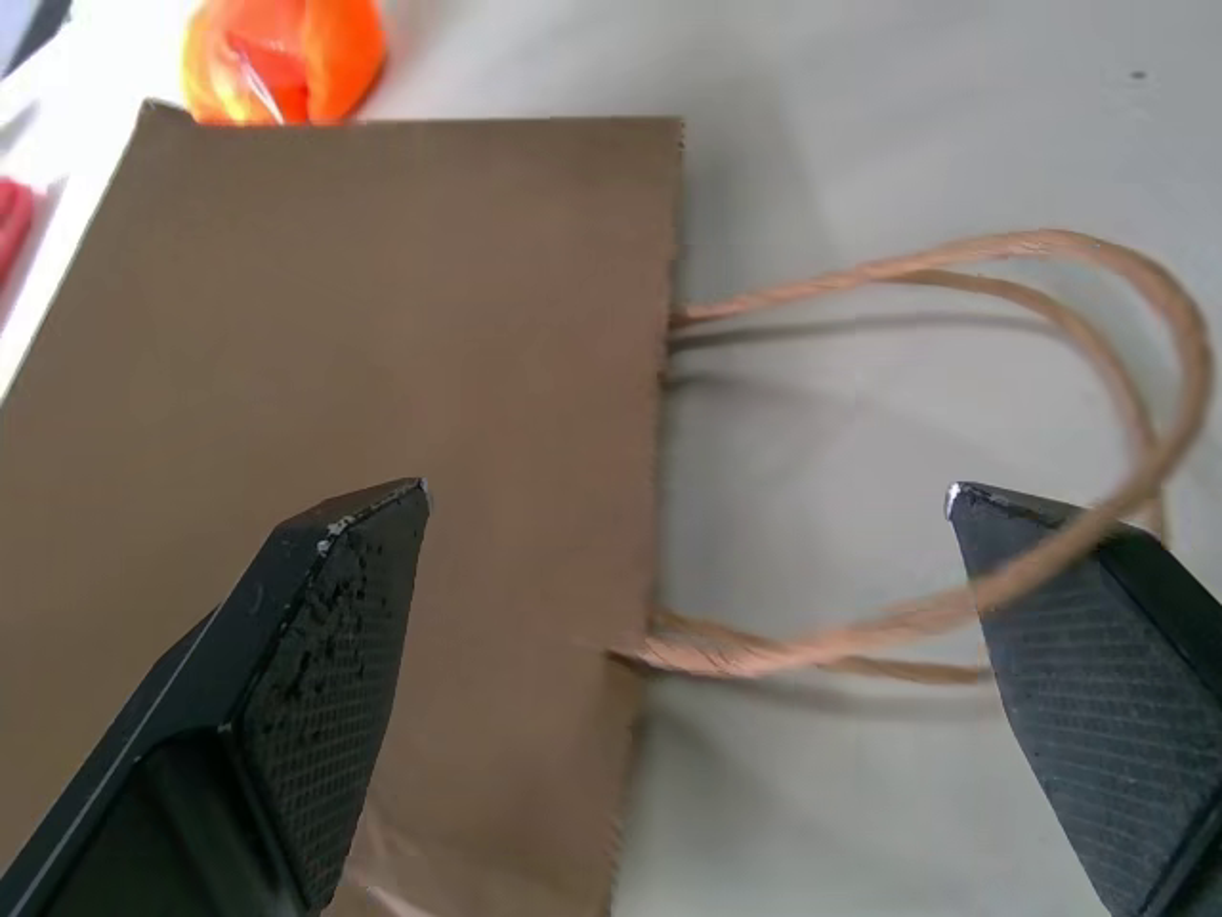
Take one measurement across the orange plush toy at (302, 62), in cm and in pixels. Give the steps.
Actual span ≈ 8.3 cm
Edges: (184, 62), (382, 62)
Span in pixels = 382 - 184 = 198 px
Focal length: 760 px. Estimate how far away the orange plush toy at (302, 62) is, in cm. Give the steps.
Depth = focal length × actual span / span in pixels = 760 × 8.3 / 198 = 31.9 cm
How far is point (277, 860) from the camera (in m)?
0.062
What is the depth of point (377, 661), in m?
0.080
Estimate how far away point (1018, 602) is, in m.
0.083
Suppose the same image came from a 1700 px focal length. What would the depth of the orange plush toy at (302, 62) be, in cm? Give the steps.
Depth = focal length × actual span / span in pixels = 1700 × 8.3 / 198 = 71.3 cm
